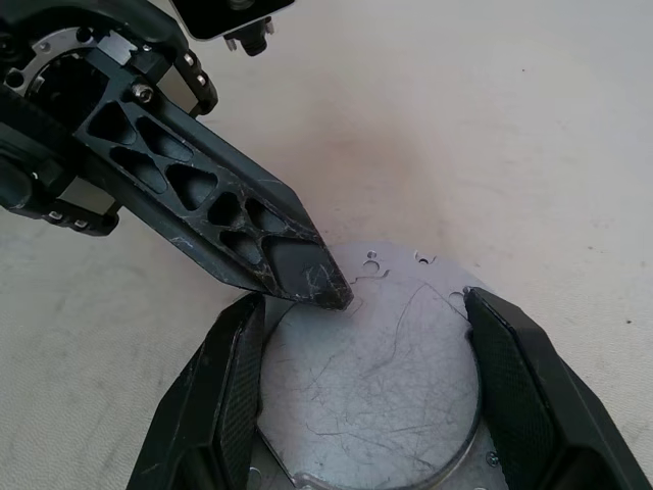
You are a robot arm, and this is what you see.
Of point 16,271 and point 240,360, the one farther from the camera is point 16,271.
The nearer to the camera, of point 227,354 and point 613,219, is point 227,354.
The distance from the camera to point 117,253 comes out to 5.9 in.
The range from the camera to point 509,275 is 5.1 in.
Measured point to point, point 227,354 and point 273,395 are 0.9 in apart.
